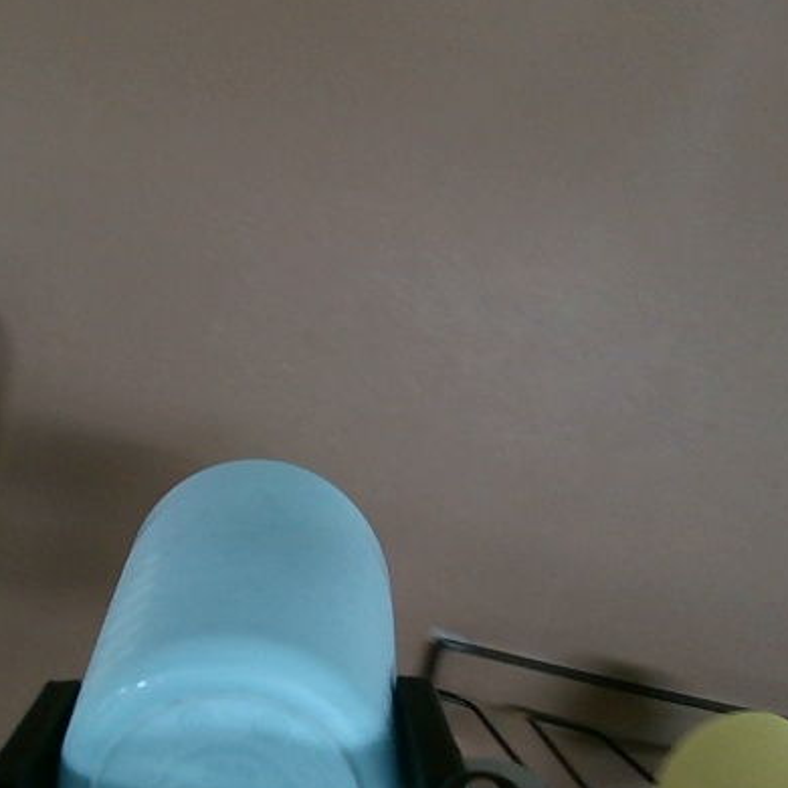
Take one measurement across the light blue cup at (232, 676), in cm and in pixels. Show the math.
True span ≈ 5.5 cm
Edge pixels: (85, 676), (392, 676)
Span in pixels = 392 − 85 = 307 px
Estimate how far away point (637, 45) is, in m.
0.389
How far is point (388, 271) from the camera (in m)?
0.391
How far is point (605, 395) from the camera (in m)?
0.401
